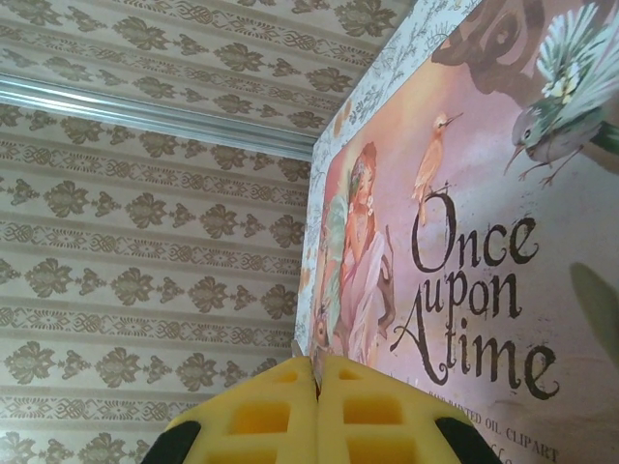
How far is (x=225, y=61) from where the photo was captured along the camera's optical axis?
56.0cm

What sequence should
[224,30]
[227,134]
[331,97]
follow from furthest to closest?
[227,134] → [331,97] → [224,30]

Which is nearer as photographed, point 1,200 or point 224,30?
point 224,30

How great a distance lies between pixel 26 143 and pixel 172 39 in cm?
37.0

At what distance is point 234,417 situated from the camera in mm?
66

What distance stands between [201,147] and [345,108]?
1.109 feet

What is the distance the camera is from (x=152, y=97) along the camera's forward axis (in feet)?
2.23

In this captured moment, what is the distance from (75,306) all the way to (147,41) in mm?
458

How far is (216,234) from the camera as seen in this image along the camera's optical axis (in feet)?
2.41

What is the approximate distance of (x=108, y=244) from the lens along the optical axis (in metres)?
0.68

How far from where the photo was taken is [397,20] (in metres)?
0.44

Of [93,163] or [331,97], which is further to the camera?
[93,163]

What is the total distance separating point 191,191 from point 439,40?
1.807 feet

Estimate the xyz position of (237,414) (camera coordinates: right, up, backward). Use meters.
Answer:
(-0.014, -0.033, -0.068)

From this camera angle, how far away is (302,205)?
2.586ft

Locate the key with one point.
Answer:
(296, 347)

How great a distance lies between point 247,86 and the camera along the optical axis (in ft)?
2.04

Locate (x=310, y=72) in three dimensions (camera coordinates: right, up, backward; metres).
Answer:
(-0.002, 0.239, -0.567)
